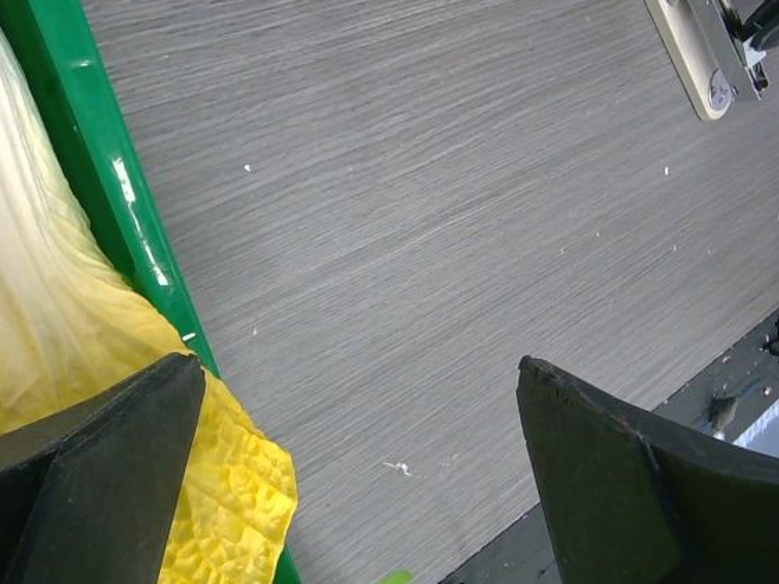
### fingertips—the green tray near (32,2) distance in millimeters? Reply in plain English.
Roughly 124mm.

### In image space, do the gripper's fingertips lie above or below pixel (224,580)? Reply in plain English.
In the shot, the gripper's fingertips are above pixel (224,580).

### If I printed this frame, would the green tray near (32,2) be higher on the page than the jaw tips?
Yes.

